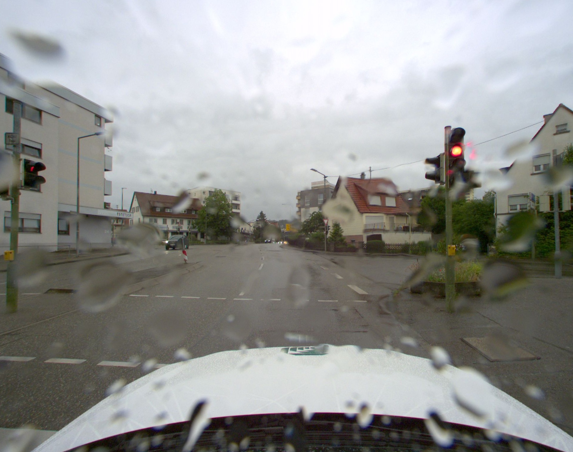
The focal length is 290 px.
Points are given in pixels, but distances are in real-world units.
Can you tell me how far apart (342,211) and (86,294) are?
1222 inches

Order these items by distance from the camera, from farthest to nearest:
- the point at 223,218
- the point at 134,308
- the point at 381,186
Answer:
the point at 223,218 > the point at 381,186 > the point at 134,308

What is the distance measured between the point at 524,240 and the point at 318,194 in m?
45.8

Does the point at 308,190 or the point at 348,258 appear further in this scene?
the point at 308,190

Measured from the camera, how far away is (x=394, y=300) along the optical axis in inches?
252

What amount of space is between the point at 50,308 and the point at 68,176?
28.4 meters

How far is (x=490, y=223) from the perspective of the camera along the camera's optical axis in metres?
26.7

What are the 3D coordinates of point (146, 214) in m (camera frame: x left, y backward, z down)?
(33.50, -71.31, -2.63)

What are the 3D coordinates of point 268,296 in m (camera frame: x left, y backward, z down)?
(0.47, -7.51, 1.83)

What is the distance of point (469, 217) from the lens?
1083 inches

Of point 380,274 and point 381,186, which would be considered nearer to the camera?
point 380,274

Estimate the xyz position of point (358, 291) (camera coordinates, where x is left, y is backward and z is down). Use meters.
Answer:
(-2.06, -8.06, 1.84)

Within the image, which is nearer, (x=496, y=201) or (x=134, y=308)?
(x=134, y=308)

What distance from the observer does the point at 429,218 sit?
39.0m

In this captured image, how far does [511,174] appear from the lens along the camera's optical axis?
22.3 meters

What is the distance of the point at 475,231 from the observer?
27.5 m

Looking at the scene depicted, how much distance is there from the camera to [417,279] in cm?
721

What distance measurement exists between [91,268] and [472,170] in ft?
52.5

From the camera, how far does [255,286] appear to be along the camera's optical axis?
9077mm

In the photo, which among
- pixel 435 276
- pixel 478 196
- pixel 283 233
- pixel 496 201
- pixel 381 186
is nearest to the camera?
pixel 435 276

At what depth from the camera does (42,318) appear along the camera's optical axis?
18.0ft

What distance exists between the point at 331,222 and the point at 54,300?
109 ft

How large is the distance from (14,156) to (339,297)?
24.8 ft
